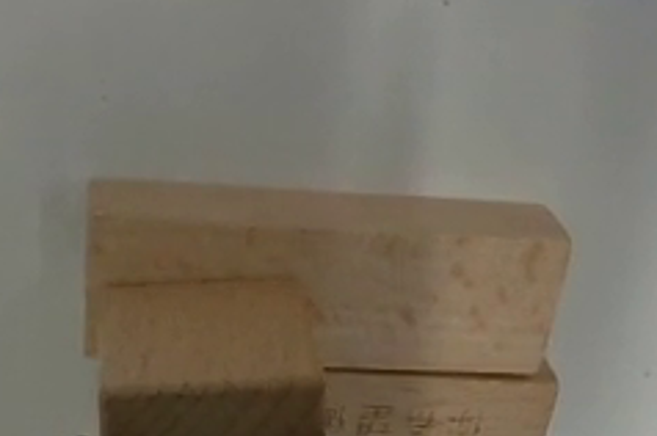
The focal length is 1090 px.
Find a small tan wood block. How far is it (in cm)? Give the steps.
Pixel: (211, 379)
Edge pixels: (103, 425), (321, 414)
Apparent span = sqrt((321 - 103)^2 + (425 - 414)^2) = 218 px
Physical span ≈ 2.8 cm
Distance = focal length * physical span / apparent span = 1090 * 2.8 / 218 = 14.0 cm
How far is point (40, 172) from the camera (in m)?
0.167
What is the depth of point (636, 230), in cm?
18.3
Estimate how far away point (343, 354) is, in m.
0.174
